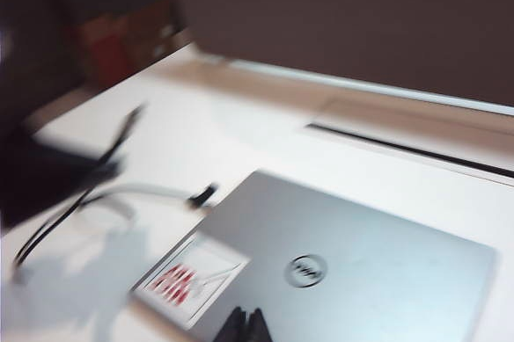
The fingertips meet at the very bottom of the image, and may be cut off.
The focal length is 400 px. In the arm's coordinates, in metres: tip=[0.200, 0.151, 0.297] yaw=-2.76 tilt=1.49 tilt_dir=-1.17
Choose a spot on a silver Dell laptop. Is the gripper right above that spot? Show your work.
Silver Dell laptop: pixel (356, 286)
Spot straight below the gripper: below the image
Offset right in the image ≈ 0.044 m
Offset up in the image ≈ 0.201 m
Image right, in the arm's axes = (cos(yaw), sin(yaw)) = (cos(-2.76), sin(-2.76)) = (-0.928, -0.372)
Image up, in the arm's axes = (-sin(yaw), cos(yaw)) = (0.372, -0.928)
Move = offset right × image right + offset up × image up = 0.044 × (-0.928, -0.372) + 0.201 × (0.372, -0.928) = (0.034, -0.203) m
New position = tip + move = (0.200, 0.151) + (0.034, -0.203) = (0.234, -0.052) m
Distance to move = √(0.034² + (-0.203)²) = 0.206 m
Lined up (within 0.02 m)? 0.206 ≥ 0.02, so no
